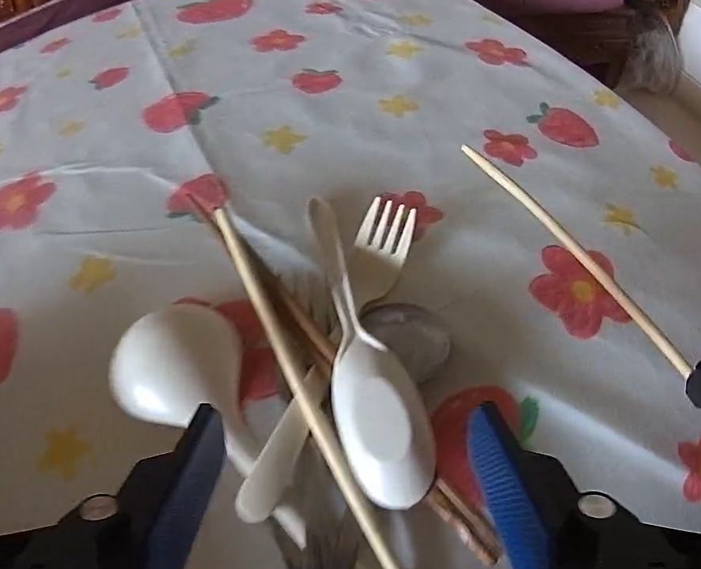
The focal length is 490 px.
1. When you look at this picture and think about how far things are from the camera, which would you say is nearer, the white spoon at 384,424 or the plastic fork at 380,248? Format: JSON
{"value": "white spoon"}
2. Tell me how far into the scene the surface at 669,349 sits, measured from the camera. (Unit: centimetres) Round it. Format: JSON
{"value_cm": 20}
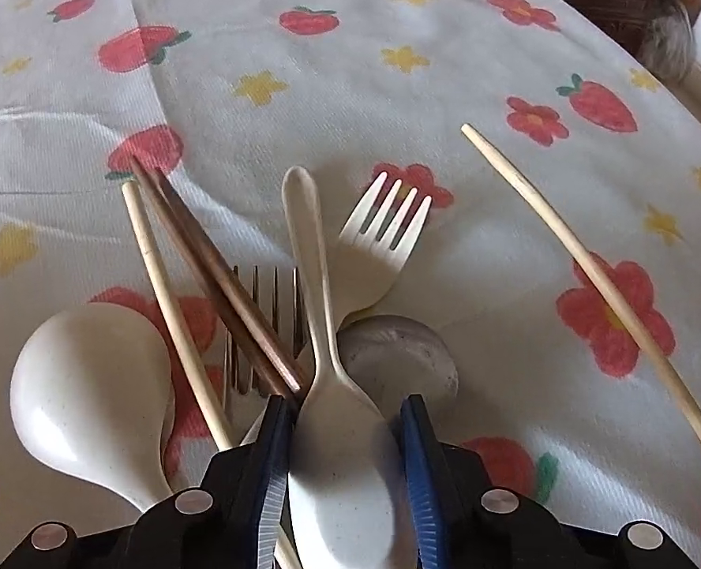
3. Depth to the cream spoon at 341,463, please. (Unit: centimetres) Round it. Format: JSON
{"value_cm": 11}
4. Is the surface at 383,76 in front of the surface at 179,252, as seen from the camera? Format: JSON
{"value": false}
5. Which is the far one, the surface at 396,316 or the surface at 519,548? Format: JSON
{"value": "surface at 396,316"}
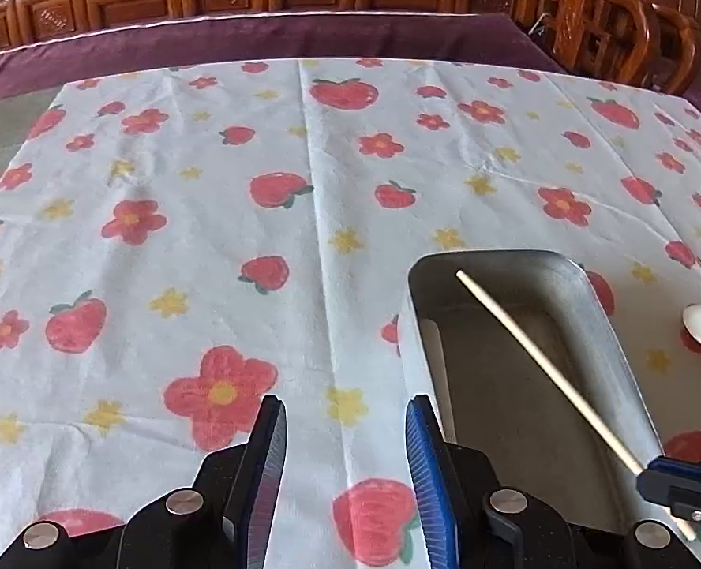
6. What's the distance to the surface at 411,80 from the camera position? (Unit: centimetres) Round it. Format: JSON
{"value_cm": 56}
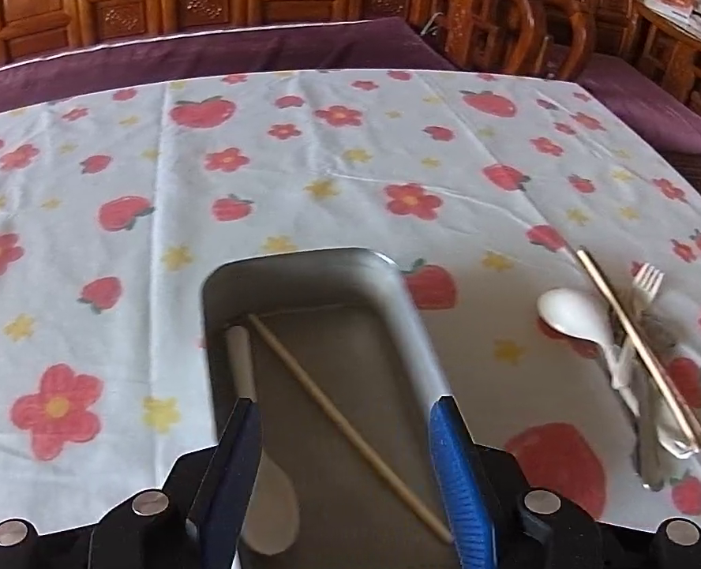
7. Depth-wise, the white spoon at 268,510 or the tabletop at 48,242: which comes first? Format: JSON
{"value": "white spoon"}
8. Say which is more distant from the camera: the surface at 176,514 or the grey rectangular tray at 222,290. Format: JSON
{"value": "grey rectangular tray at 222,290"}
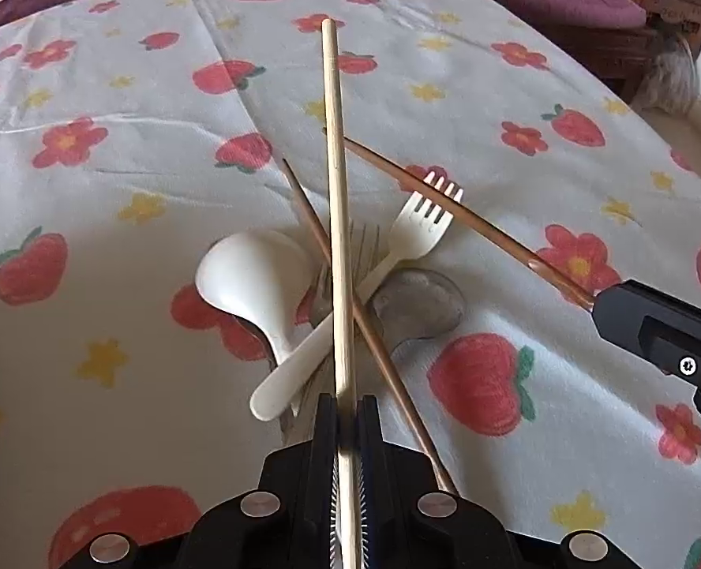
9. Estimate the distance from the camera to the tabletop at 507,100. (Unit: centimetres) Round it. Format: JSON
{"value_cm": 34}
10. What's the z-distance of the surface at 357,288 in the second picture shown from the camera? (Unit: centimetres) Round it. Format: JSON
{"value_cm": 16}
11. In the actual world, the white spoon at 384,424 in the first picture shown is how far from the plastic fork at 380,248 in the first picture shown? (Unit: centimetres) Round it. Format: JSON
{"value_cm": 9}
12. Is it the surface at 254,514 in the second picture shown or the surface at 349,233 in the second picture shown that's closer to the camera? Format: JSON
{"value": "surface at 254,514 in the second picture shown"}
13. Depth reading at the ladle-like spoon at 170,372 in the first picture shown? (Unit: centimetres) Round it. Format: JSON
{"value_cm": 16}
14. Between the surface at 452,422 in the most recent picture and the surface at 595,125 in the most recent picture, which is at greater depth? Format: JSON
{"value": "surface at 595,125 in the most recent picture"}
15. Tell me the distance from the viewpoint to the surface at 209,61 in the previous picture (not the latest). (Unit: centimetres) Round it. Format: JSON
{"value_cm": 89}
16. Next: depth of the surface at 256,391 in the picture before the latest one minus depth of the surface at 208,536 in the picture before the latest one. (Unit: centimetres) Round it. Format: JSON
{"value_cm": 22}
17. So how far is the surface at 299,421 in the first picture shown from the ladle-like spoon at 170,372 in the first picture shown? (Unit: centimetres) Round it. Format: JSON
{"value_cm": 5}
